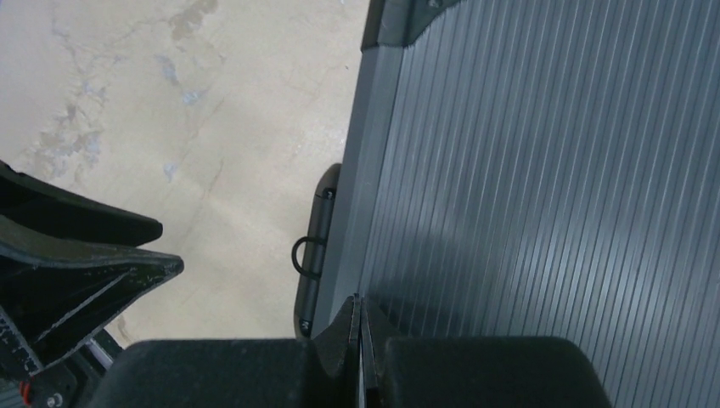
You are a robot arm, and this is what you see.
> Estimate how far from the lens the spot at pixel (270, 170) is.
Seen from the camera, the spot at pixel (270, 170) lies at a depth of 30.1cm.
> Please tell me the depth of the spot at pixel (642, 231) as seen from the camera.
The spot at pixel (642, 231) sits 12.7cm from the camera.
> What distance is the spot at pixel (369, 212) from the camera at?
The distance from the camera to the spot at pixel (369, 212) is 15.5cm.
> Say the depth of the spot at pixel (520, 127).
The camera is separated from the spot at pixel (520, 127) by 13.8cm.
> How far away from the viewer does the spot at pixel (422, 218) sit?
In camera coordinates, the spot at pixel (422, 218) has a depth of 14.8cm.
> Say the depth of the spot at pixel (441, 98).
The spot at pixel (441, 98) sits 14.7cm from the camera.
